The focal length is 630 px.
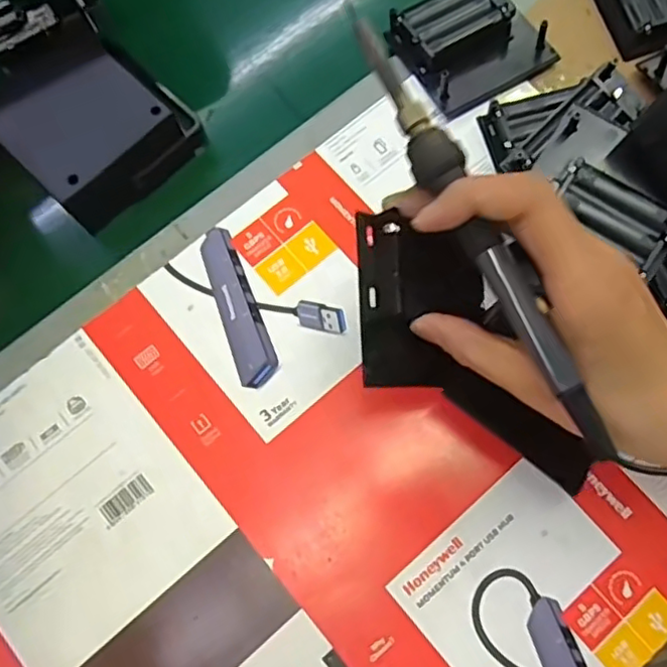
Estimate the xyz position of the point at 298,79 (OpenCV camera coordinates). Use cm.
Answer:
(-2.2, -16.1, 40.4)

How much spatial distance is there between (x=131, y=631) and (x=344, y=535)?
0.112m

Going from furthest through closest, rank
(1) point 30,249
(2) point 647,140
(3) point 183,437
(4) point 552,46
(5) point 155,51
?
1. (5) point 155,51
2. (1) point 30,249
3. (4) point 552,46
4. (3) point 183,437
5. (2) point 647,140

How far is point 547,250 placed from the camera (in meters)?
0.231

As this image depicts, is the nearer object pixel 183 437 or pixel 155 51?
pixel 183 437

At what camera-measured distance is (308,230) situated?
364mm

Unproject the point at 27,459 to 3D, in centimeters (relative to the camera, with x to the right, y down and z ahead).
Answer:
(-16.0, 6.7, 34.3)

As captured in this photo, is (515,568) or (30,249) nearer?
(515,568)

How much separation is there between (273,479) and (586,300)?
7.19 inches

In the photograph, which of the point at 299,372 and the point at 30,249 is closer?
the point at 299,372

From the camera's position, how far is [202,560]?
1.053ft

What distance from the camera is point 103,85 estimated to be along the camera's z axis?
36.4 centimetres

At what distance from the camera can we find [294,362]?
345 mm

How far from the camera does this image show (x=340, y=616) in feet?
1.016

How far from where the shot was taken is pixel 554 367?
0.241 metres

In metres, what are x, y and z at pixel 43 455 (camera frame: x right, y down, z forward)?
(-0.152, 0.065, 0.343)

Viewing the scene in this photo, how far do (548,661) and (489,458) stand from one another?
9.9 cm

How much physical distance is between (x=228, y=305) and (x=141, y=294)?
0.050 meters

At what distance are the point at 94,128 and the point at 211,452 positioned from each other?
0.191 m

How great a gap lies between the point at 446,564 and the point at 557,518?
2.39 inches

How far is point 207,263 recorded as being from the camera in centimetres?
36.3

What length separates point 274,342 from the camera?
1.145 feet

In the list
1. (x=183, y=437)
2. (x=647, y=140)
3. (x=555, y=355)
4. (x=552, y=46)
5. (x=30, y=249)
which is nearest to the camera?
(x=555, y=355)
